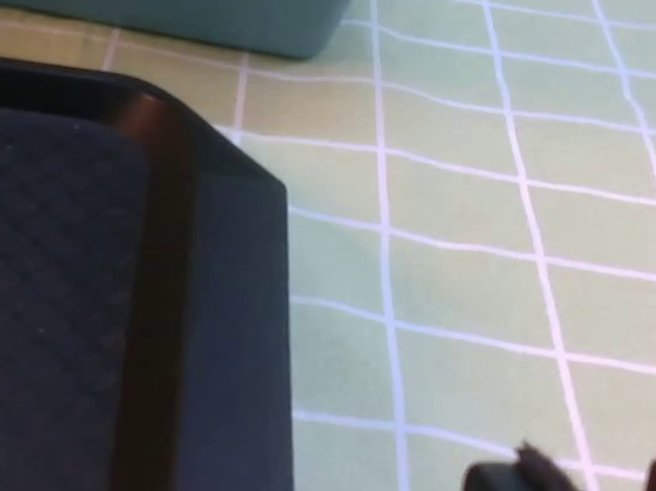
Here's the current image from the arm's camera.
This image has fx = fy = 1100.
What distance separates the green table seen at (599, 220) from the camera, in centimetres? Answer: 38.4 cm
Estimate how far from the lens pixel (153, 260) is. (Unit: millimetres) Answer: 310 mm
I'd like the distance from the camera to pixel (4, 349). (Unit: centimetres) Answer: 27.9 cm
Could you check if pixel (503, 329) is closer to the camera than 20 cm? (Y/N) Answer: N
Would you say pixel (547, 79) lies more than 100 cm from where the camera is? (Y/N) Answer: N
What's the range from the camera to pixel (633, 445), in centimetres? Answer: 31.3 cm
